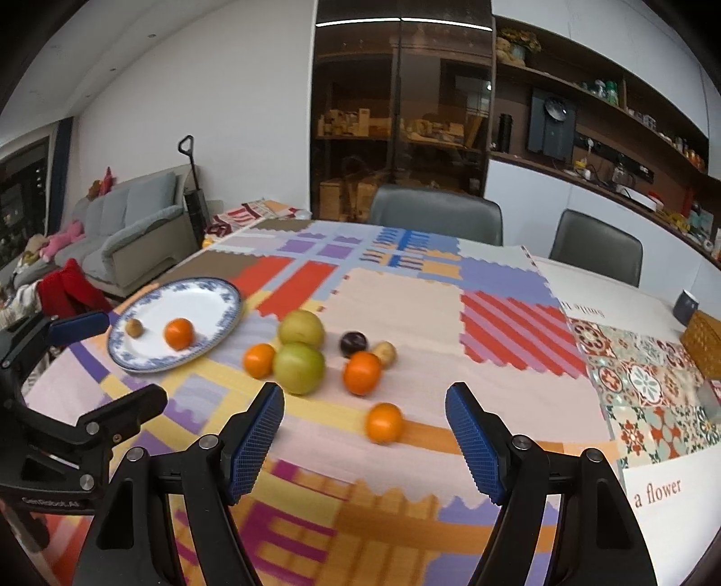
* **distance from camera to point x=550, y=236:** 99 cm
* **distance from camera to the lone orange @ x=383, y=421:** 20 cm
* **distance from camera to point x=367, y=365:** 24 cm
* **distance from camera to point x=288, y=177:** 159 cm
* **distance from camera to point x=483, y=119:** 92 cm
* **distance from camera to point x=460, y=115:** 103 cm
